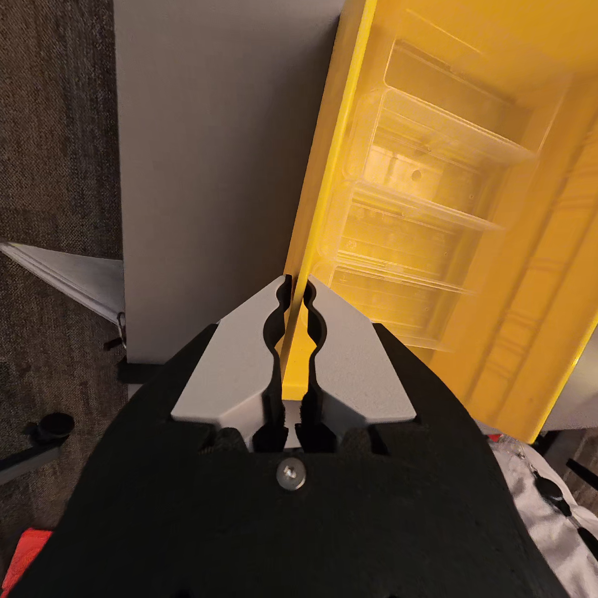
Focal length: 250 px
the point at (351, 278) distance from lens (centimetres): 23
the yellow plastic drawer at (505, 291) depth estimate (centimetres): 22
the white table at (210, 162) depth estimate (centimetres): 18
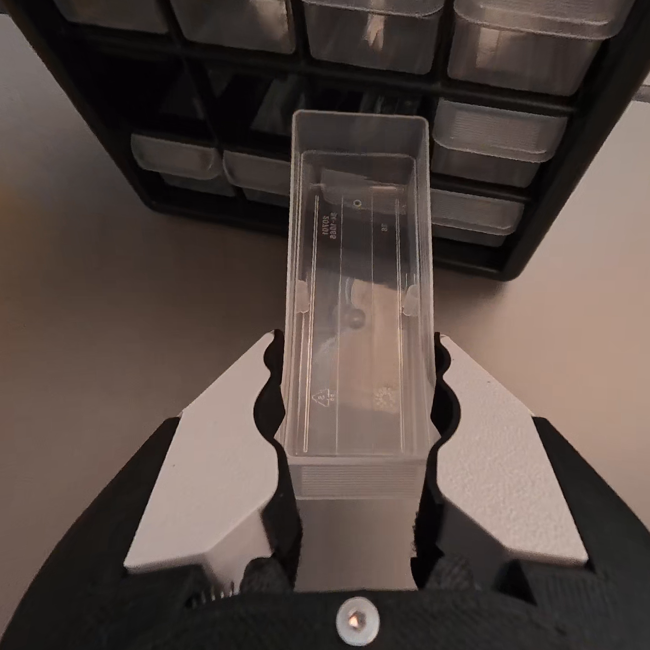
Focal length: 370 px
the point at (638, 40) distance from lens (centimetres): 12
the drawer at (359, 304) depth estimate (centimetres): 17
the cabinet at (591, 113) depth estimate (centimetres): 14
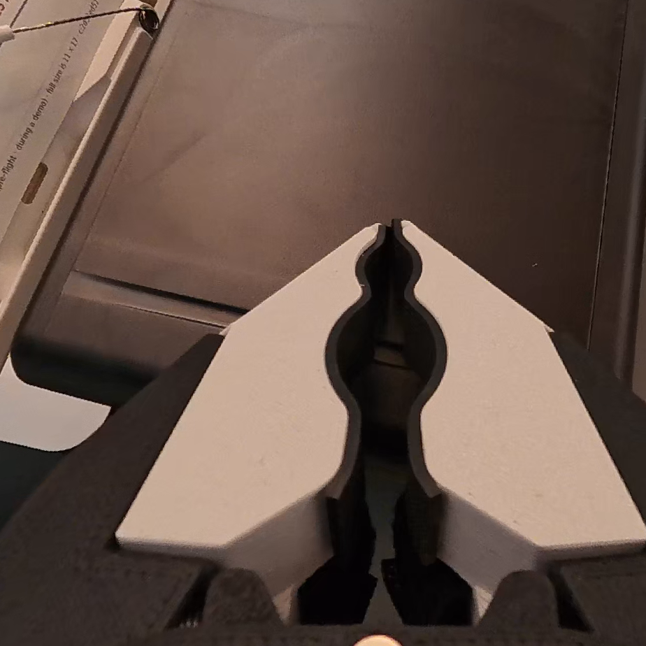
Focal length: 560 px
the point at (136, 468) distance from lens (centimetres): 8
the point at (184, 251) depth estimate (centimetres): 16
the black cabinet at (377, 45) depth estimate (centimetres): 17
